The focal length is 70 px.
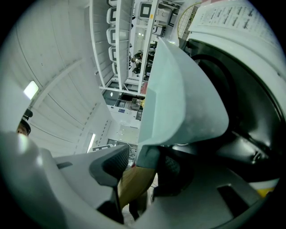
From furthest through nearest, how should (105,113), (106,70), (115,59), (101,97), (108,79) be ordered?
(105,113)
(101,97)
(108,79)
(106,70)
(115,59)

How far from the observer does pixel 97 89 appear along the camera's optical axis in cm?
230.4

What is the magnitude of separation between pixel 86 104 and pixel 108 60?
179.2cm

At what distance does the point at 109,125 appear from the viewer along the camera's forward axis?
4.188m

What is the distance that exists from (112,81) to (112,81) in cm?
6.0

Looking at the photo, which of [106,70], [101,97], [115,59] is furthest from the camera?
[101,97]

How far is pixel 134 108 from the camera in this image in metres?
5.065

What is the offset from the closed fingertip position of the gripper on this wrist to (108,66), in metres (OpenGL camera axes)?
(-0.784, 1.148, -1.184)

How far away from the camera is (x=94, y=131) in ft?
9.224

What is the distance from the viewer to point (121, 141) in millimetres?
3913

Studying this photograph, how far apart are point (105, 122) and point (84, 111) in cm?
187.2

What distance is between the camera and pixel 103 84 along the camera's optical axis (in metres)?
1.372

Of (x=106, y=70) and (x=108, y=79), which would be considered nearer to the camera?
(x=106, y=70)

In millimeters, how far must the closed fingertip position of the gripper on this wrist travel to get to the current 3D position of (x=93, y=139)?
3067

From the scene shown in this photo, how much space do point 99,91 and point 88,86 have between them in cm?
53.6

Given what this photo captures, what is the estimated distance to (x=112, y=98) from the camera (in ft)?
17.111

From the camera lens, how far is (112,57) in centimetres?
95.9

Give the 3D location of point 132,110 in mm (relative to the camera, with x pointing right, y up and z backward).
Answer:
(-778, 263, -4962)

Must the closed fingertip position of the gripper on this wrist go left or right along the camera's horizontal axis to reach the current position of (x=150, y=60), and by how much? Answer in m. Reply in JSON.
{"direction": "right", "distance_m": 0.226}

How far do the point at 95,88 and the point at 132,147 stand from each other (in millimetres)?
3638

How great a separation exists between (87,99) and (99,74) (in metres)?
1.517

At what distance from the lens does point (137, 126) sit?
423.6cm

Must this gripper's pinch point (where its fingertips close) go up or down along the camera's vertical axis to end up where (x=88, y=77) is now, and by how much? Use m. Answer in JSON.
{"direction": "up", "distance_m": 1.237}

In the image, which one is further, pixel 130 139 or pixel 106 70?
pixel 130 139

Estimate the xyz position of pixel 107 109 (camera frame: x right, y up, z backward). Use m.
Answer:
(-1.933, 0.268, -3.454)

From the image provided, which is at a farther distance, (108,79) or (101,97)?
(101,97)

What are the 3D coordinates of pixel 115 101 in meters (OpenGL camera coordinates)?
(-2.198, 0.964, -5.177)
